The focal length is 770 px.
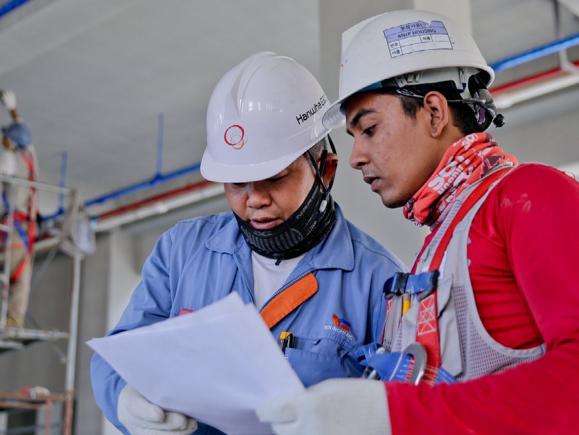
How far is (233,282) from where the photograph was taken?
224 cm

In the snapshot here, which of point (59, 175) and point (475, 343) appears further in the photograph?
point (59, 175)

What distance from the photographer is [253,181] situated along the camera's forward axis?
2279mm

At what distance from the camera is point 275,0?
23.0 feet

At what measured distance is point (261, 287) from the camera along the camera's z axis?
2.29 metres

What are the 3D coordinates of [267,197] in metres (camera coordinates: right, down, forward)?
(-0.06, -0.06, 2.29)

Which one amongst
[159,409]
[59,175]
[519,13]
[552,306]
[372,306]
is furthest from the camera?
[59,175]

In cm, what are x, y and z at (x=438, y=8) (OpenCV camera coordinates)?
(76, -106, 392)

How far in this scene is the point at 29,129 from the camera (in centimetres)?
962

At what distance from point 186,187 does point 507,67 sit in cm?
441

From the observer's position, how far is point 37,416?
1254 cm

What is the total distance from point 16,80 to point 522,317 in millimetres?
8071

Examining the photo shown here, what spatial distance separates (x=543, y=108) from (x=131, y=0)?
15.4ft

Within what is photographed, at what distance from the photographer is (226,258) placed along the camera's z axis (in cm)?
228

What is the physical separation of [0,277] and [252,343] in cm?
657

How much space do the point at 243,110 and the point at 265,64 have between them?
0.17 m

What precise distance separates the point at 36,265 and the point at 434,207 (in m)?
13.1

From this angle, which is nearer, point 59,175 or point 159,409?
point 159,409

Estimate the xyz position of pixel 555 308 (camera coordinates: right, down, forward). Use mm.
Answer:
(431, 147, 1257)

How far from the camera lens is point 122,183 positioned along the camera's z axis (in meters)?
11.5

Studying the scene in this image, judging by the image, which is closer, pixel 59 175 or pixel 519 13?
pixel 519 13

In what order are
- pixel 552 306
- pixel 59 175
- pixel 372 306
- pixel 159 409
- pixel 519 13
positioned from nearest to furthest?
pixel 552 306 < pixel 159 409 < pixel 372 306 < pixel 519 13 < pixel 59 175

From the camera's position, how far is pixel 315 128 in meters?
2.39
